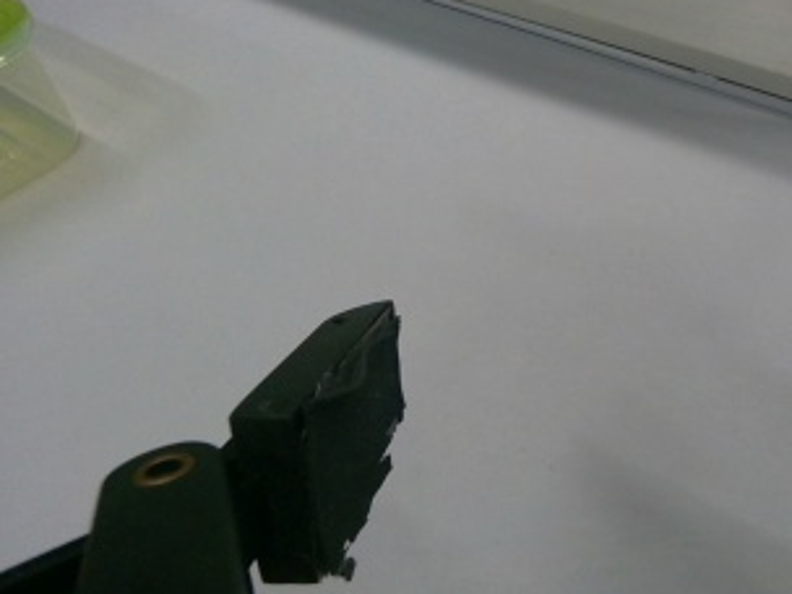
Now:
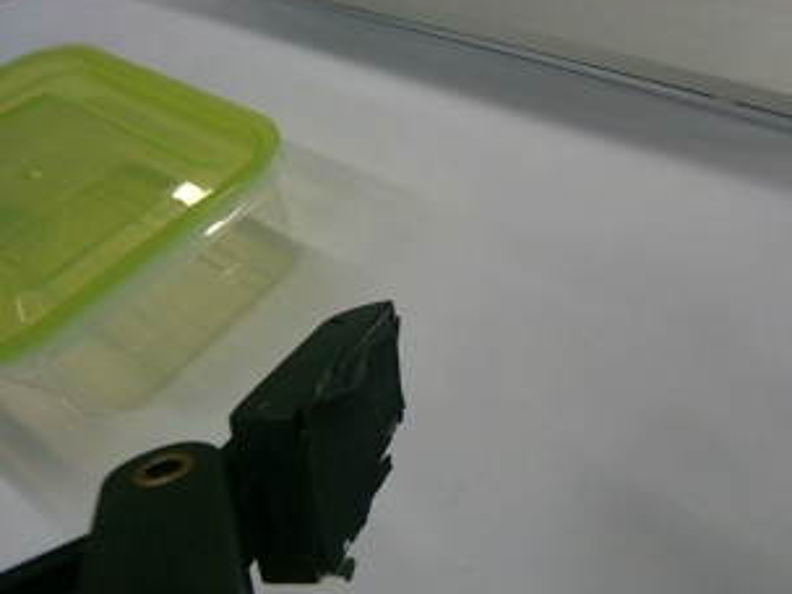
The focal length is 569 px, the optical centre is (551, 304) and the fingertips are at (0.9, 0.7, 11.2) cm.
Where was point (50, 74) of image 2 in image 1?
out of view
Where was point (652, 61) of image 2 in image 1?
[633, 30]
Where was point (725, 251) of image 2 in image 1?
[708, 232]
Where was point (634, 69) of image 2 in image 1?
[614, 38]
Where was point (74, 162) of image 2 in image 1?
out of view
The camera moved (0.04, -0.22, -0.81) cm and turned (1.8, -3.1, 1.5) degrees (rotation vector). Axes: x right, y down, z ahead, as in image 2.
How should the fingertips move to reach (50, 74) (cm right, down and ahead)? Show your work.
Match in image 1: out of view, so can't triangulate
Depth ≈ 21.5 cm
Right of the camera ≈ -19.1 cm
Down from the camera ≈ -8.8 cm
From the fingertips = (right, down, depth) - fingertips = (-19.1, -8.8, 21.5) - (0.9, 0.7, 11.2) = (-20.0, -9.5, 10.3) cm
Between the fingers? no
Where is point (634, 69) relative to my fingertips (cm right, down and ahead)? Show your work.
Match in image 1: (614, 38)
Lens distortion: small
Corrected for the turn = (614, 38) rotated by (-1.8, 3.1, -1.5) degrees = (638, 56)
Shift in y = 56 - 69 = -13 px
Pixels from centre = 56 - 304 = -248 px
Depth = (focal length * move down - pixels from centre * move ahead) / shift = (569 * (-0.22) - (-248) * (-0.81)) / (-13) = (-125.18 - 200.88) / (-13) = -326.06 / (-13) = 25.1 cm
Right of the camera = (x - centre x) * depth / focal length = (634 - 551) * 25.1 / 569 = 3.7 cm
Down from the camera = (y - centre y) * depth / focal length = (69 - 304) * 25.1 / 569 = -10.4 cm
From the fingertips = (right, down, depth) - fingertips = (3.7, -10.4, 25.1) - (0.9, 0.7, 11.2) = (2.8, -11.1, 13.9) cm
Between the fingers? no
